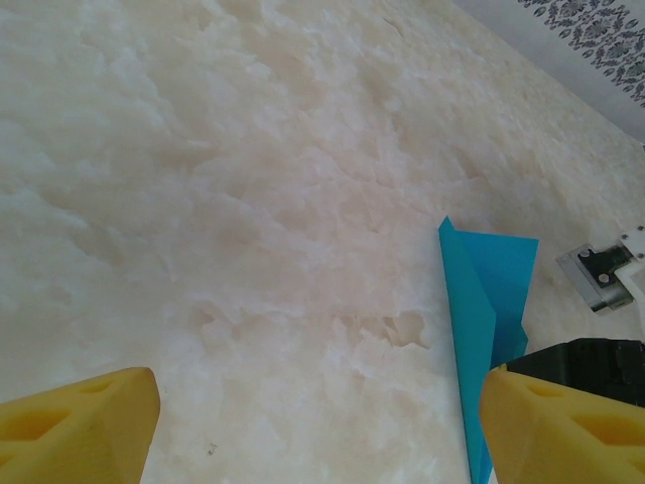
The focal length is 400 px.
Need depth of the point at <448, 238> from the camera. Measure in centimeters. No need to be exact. 33 cm
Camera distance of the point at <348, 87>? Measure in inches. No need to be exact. 13 in
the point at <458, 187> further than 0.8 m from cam no
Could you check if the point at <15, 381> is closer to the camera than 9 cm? no
